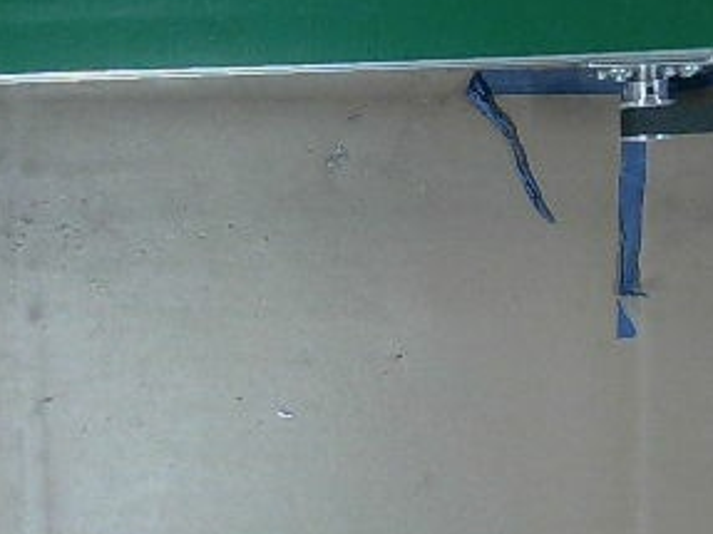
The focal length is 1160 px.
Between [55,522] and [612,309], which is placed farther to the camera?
[55,522]

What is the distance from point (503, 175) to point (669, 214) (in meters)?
0.07

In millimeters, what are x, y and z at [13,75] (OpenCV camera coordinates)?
(-118, -66, 414)

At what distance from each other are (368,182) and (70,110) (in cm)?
12.5

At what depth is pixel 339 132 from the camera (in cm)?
46.5

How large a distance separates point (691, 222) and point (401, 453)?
0.491 ft

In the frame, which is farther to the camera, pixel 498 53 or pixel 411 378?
pixel 411 378

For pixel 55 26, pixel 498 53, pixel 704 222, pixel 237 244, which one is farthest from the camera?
pixel 237 244

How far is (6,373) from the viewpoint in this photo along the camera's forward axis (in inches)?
19.59

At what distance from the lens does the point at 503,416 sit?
46.4 centimetres

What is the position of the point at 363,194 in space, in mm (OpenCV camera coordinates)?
(3, -29, 466)

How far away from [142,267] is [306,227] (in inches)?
2.76

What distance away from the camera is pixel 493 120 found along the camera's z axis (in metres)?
0.45

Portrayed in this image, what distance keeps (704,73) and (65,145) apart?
0.26 metres

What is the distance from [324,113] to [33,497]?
8.00 inches

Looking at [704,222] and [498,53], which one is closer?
[498,53]

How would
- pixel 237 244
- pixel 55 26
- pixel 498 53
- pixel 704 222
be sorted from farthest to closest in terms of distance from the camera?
1. pixel 237 244
2. pixel 704 222
3. pixel 55 26
4. pixel 498 53

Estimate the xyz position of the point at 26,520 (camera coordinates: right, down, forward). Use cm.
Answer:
(-13.8, 10.7, 50.2)

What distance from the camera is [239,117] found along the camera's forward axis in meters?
0.47

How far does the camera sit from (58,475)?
498mm

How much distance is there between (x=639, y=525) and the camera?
458 mm

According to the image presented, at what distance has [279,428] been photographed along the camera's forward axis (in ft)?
1.58

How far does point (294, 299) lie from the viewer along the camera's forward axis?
475mm
